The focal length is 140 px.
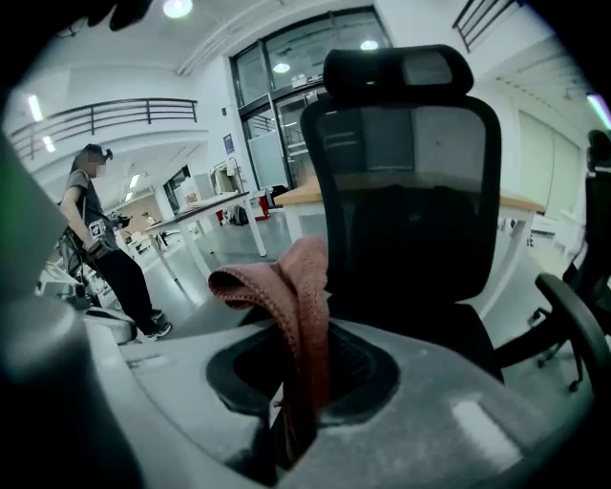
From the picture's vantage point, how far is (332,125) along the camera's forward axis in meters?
0.288

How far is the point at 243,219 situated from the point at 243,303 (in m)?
3.208

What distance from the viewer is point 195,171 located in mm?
3073

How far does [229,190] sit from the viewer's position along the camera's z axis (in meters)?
2.838

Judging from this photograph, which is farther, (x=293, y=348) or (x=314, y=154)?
(x=314, y=154)

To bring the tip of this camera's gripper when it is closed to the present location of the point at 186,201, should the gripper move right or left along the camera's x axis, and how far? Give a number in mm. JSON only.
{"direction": "left", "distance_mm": 1450}

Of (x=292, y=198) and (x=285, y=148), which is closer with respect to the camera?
(x=292, y=198)

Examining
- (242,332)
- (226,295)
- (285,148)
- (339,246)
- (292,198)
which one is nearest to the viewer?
(242,332)

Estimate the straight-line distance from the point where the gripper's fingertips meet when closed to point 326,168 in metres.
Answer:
0.332

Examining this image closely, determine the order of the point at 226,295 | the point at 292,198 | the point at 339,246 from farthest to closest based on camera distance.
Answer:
the point at 292,198 → the point at 339,246 → the point at 226,295

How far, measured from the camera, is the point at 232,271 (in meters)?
0.093

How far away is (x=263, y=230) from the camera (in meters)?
2.378

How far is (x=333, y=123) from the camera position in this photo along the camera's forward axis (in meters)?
0.285

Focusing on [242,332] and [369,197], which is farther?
[369,197]

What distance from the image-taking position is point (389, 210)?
0.286 meters

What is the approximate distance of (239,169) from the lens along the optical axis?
2729 millimetres

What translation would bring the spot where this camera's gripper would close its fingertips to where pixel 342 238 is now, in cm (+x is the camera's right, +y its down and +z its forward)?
(9.1, -7.4, 23.7)

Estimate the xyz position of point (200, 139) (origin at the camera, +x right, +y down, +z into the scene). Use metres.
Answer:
(-2.483, -2.501, 2.459)

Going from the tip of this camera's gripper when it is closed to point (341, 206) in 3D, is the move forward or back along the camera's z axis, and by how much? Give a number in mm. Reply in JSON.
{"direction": "forward", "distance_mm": 223}

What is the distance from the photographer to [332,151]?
308mm

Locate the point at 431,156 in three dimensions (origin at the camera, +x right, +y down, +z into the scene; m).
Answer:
(0.268, -0.197, 0.226)

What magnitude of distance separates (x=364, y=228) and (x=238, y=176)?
3.265 m

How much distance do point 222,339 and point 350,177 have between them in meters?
0.355

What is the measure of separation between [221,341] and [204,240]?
3.228 metres

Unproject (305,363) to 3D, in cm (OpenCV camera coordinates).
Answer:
(-0.1, 8.4, 8.8)

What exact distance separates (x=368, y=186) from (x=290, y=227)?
29.9cm

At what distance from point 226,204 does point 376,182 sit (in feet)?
3.831
